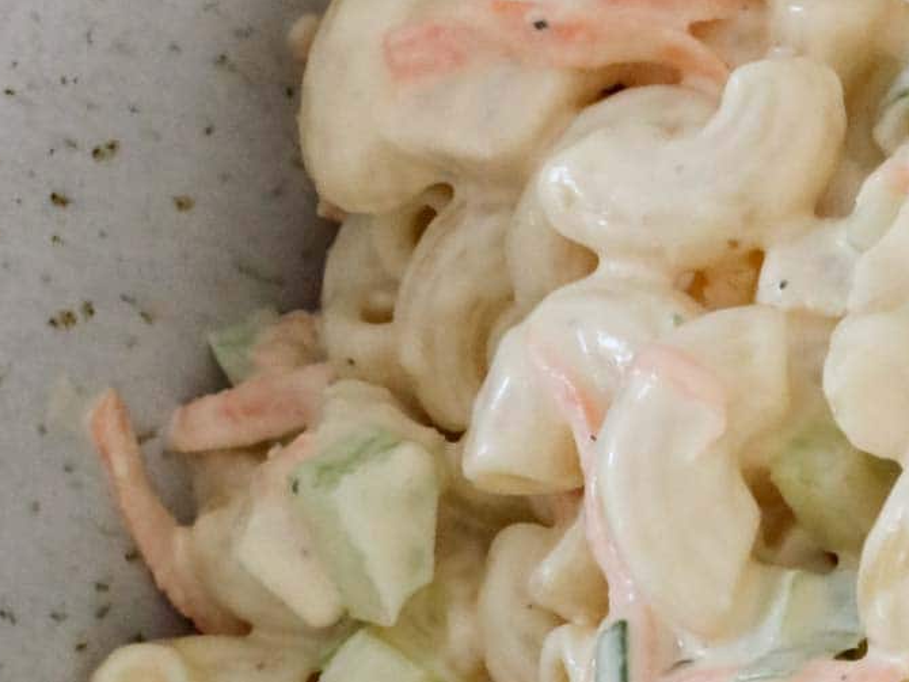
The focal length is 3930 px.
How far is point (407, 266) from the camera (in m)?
0.303
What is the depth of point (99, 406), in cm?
29.7
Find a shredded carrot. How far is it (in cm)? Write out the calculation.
Location: (579, 25)
Opposite edges: (385, 49), (746, 4)
Span in pixels = √((746 - 385)² + (49 - 4)²) = 364 px
True span ≈ 2.7 cm
Depth = focal length · true span / span in pixels = 3930 · 2.7 / 364 = 29.2 cm
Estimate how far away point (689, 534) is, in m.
0.266
